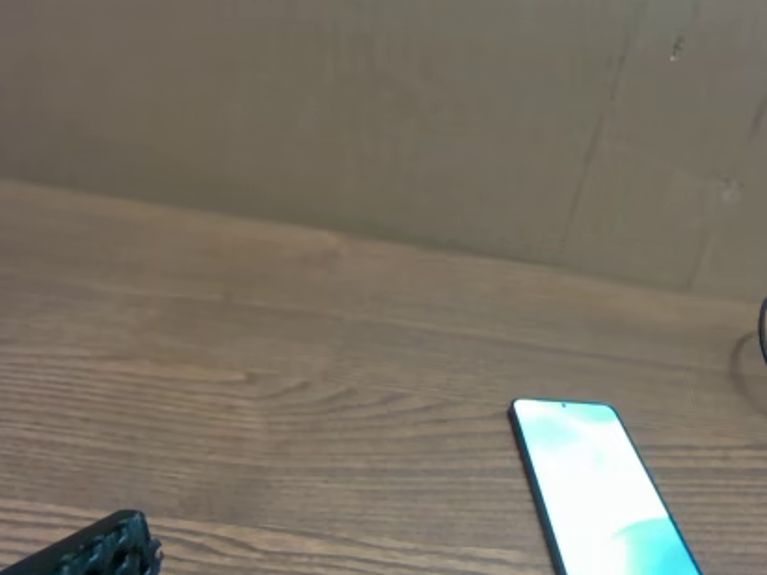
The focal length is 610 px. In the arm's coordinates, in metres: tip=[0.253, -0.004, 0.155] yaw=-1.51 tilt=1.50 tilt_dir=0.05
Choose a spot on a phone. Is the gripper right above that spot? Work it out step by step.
Phone: at (605, 499)
Going straight down, the gripper lands: below the picture
Offset right in the picture ≈ 0.122 m
Offset up in the picture ≈ 0.182 m
Picture right, in the arm's axes = (cos(yaw), sin(yaw)) = (cos(-1.51), sin(-1.51)) = (0.061, -0.998)
Picture up, in the arm's axes = (-sin(yaw), cos(yaw)) = (0.998, 0.061)
Move = offset right * picture right + offset up * picture up = 0.122 * (0.061, -0.998) + 0.182 * (0.998, 0.061) = (0.189, -0.111) m
Goal = tip + move = (0.253, -0.004) + (0.189, -0.111) = (0.442, -0.115) m
Length of the move = sqrt(0.189^2 + (-0.111)^2) = 0.219 m
Lined up (within 0.02 m)? 0.219 >= 0.02, so no
